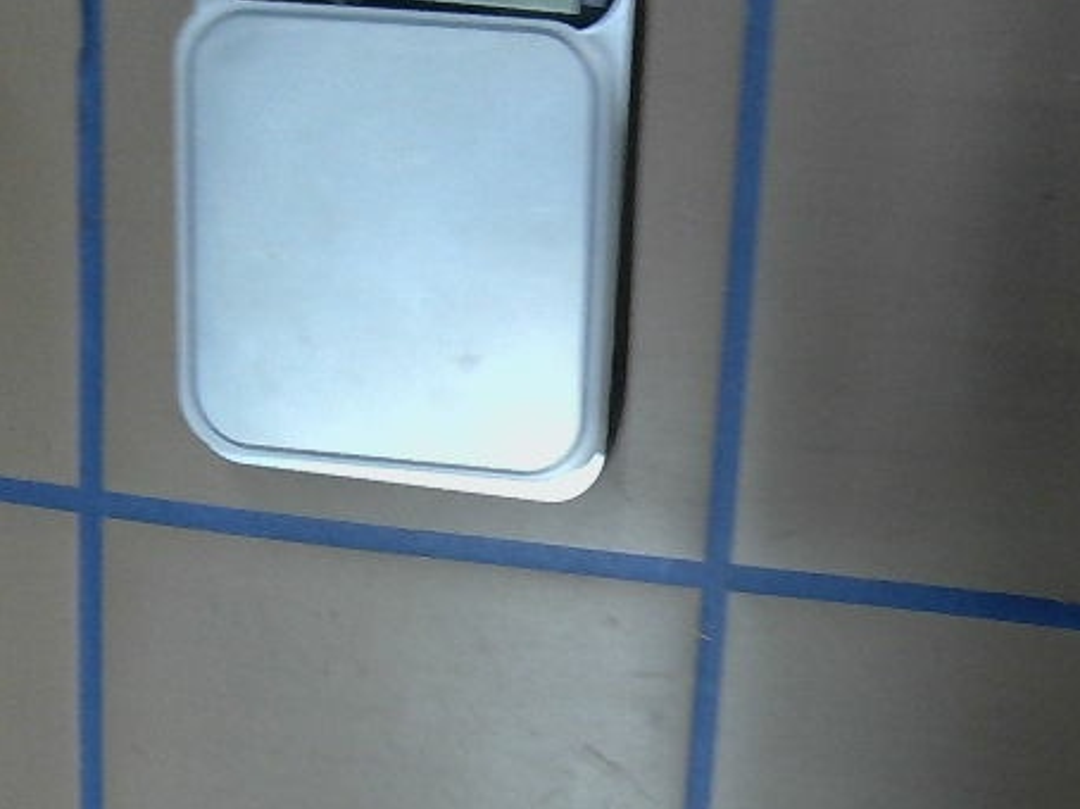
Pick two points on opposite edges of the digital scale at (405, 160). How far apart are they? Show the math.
True size ~ 15.2 cm
Opposite edges: (179, 247), (626, 247)
Apparent size = 626 - 179 = 447 px
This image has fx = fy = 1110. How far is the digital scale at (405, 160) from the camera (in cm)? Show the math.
Depth = focal length * true size / apparent size = 1110 * 15.2 / 447 = 37.7 cm
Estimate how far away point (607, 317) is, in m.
0.386
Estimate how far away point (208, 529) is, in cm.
42.0
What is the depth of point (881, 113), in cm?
38.4
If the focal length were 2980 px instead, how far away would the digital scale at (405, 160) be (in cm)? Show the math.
Depth = focal length * true size / apparent size = 2980 * 15.2 / 447 = 101.3 cm
